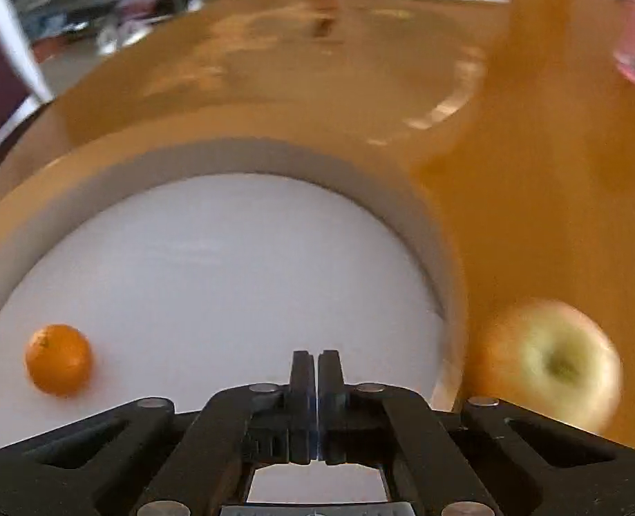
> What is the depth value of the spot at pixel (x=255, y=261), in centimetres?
37.2 centimetres
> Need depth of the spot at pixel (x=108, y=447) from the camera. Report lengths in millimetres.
73 millimetres
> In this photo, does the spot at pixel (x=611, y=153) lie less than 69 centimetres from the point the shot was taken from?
yes
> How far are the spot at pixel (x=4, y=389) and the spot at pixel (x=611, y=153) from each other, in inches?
21.7 inches
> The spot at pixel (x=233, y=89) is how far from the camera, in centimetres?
49.2 centimetres
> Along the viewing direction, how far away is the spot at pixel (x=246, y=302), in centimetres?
34.9 centimetres
